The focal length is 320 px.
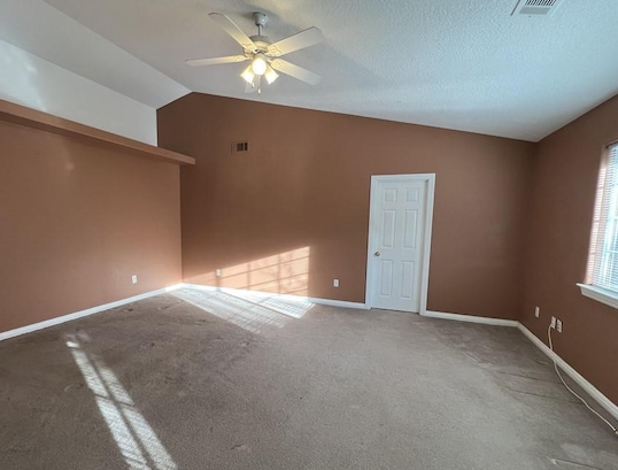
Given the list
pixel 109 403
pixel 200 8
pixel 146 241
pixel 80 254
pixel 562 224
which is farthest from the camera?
pixel 146 241

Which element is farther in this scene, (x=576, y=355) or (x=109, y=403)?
(x=576, y=355)

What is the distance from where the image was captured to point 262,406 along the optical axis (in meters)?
2.30

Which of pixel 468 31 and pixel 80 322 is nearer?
pixel 468 31

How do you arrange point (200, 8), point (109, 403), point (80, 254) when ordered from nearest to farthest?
point (109, 403), point (200, 8), point (80, 254)

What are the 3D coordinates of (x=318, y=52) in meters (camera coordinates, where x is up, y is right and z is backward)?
(1.61, 0.07, -2.89)

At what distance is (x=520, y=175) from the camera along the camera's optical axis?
4115 millimetres

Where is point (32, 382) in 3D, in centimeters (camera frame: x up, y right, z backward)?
(-122, -230, -243)

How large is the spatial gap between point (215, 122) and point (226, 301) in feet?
9.89

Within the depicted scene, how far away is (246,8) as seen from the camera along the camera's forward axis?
250cm

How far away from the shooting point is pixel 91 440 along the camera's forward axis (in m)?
1.87

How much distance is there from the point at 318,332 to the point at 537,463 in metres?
2.23

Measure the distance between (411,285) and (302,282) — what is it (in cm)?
162

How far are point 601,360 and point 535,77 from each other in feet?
7.40

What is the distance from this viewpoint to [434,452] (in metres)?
1.96

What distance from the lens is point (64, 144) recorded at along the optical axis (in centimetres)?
385

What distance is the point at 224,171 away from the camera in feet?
17.7

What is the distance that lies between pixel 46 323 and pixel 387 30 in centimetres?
471

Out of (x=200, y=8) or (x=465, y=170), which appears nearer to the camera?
(x=200, y=8)

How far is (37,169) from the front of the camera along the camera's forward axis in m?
3.55

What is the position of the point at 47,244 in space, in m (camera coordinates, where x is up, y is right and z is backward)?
(-0.11, -3.22, -3.68)

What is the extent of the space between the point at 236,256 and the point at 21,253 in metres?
2.87

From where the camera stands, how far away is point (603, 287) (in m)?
2.76
